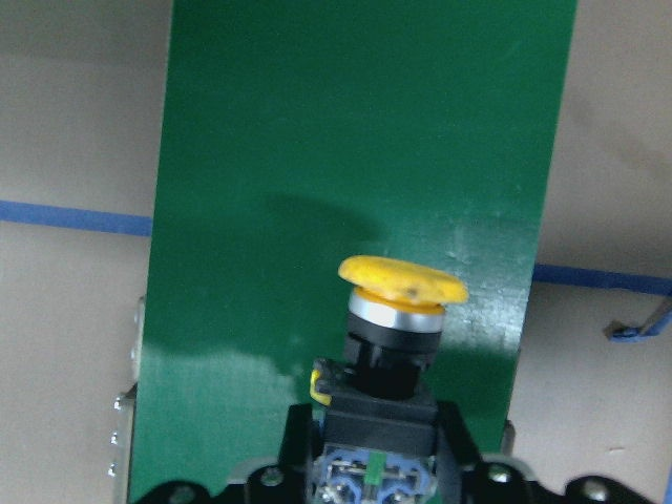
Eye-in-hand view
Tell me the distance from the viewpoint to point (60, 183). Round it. Roughly 24cm.
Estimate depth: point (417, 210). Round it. Roughly 19cm.
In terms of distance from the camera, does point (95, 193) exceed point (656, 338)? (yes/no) No.
